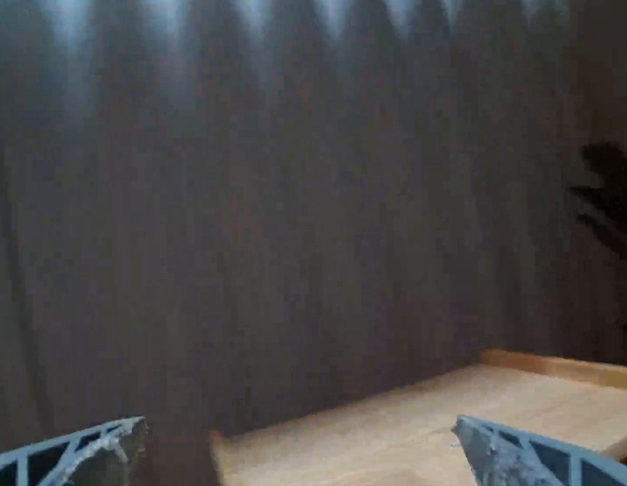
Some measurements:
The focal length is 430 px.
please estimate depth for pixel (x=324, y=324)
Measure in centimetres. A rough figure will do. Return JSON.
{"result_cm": 111}
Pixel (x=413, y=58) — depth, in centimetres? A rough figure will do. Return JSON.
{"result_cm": 134}
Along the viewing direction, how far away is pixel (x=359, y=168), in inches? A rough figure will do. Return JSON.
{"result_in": 48}
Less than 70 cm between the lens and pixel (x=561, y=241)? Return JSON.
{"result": false}
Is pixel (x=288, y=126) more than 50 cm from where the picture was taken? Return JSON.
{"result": true}
